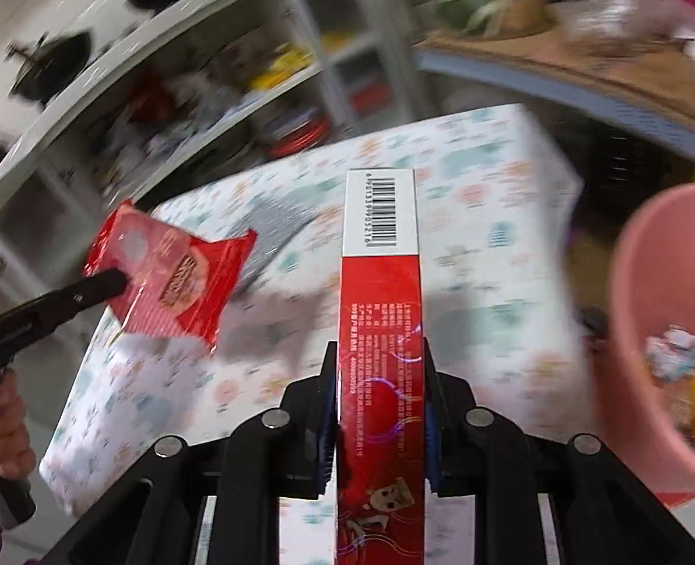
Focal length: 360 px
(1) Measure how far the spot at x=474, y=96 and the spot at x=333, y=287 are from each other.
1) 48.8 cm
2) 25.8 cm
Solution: 1
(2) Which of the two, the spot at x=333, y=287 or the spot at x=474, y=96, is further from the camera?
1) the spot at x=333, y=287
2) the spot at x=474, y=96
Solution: 2
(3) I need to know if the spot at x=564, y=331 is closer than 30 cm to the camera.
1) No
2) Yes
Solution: 2
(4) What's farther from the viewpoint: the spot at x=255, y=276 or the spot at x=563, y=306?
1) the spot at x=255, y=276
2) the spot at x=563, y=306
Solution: 1
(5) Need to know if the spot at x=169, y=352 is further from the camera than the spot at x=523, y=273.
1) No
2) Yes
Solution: 2
